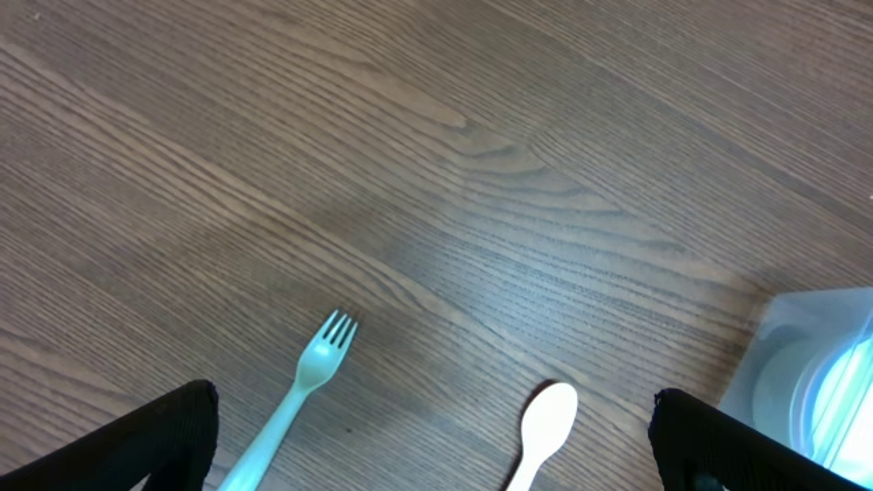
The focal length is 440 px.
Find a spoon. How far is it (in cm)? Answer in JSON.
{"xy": [550, 413], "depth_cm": 30.5}
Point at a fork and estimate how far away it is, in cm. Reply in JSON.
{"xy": [325, 349], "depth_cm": 29.8}
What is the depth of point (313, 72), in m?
0.323
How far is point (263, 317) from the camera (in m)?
0.305
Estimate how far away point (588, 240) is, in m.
0.323
